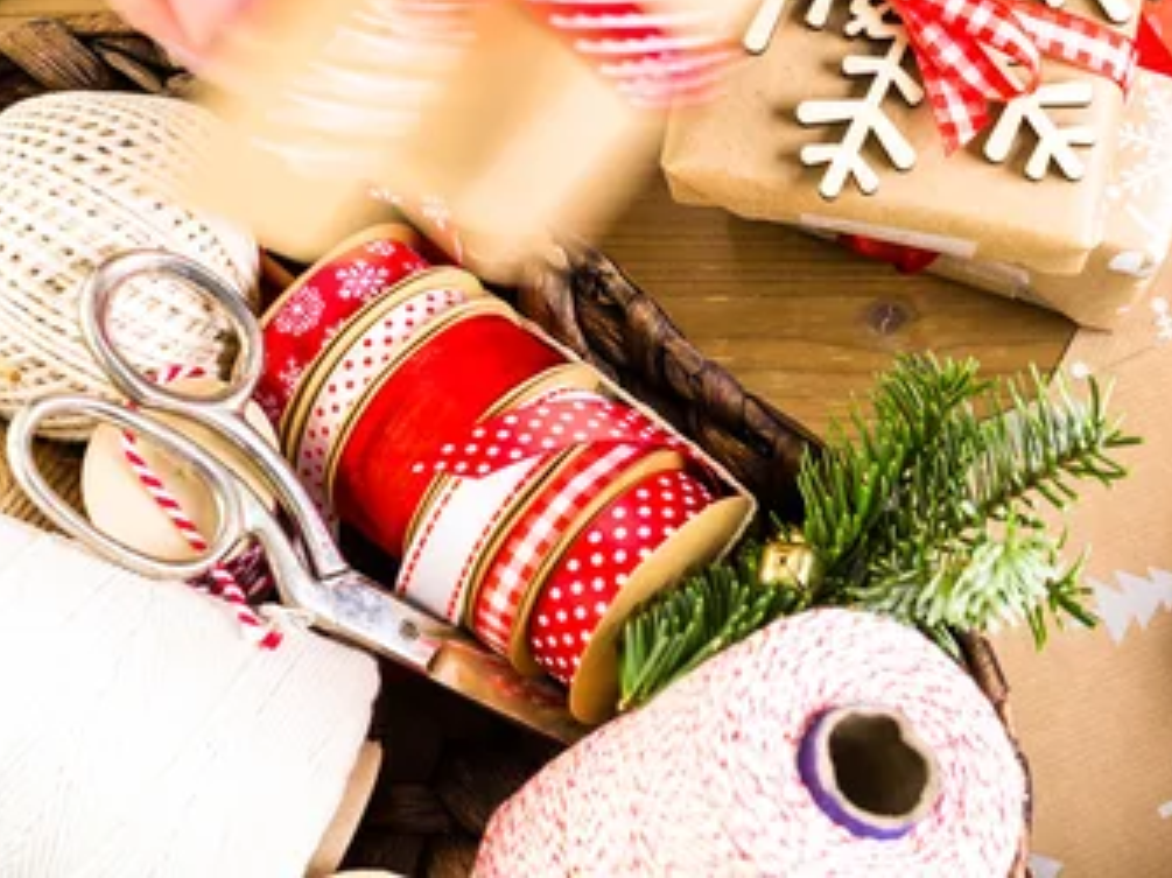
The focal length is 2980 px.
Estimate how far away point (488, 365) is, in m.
0.554
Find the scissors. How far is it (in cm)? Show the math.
Position in the image: (246, 505)
Endpoints: (85, 330), (575, 736)
Size in pixels = sqrt((575 - 85)**2 + (736 - 330)**2) = 636 px
Physical size ~ 11.5 cm
Distance from the camera = focal length * physical size / size in pixels = 2980 * 11.5 / 636 = 53.9 cm
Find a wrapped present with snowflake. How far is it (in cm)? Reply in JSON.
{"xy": [1170, 22], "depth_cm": 62.6}
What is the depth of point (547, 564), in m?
0.536
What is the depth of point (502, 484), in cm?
54.1
